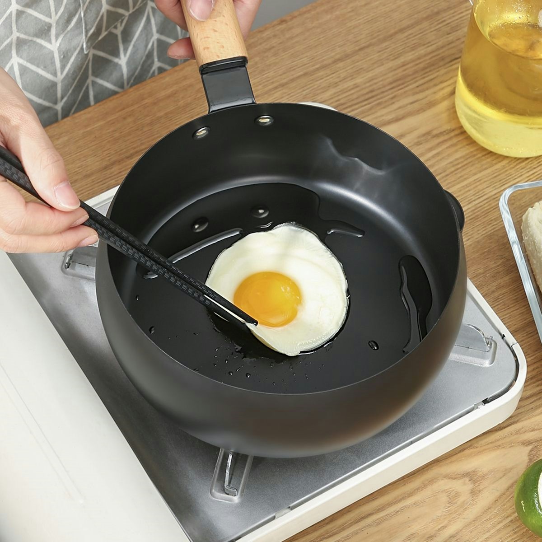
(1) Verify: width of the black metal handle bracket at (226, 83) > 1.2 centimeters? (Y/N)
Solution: Y
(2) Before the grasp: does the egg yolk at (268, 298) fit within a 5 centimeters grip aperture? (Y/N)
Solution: Y
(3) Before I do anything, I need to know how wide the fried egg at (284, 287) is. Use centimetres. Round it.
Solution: 8
